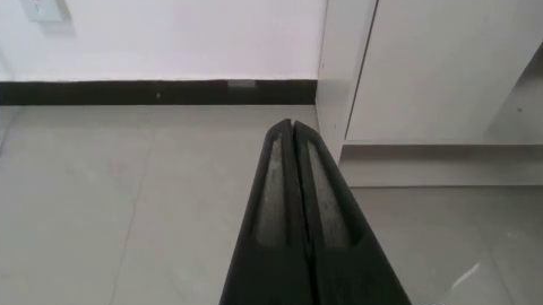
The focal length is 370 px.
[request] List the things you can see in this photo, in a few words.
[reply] Gripper fingers, tiled floor, white cabinet, wall, dark baseboard, part of a wall plate
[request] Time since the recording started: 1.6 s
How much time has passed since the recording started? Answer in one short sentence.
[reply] 1.6 seconds have passed since the recording started.
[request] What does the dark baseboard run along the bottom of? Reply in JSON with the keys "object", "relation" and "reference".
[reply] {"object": "dark baseboard", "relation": "along the bottom of", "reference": "wall"}
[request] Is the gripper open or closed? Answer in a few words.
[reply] It looks closed.
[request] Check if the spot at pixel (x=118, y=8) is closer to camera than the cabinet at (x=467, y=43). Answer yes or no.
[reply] No
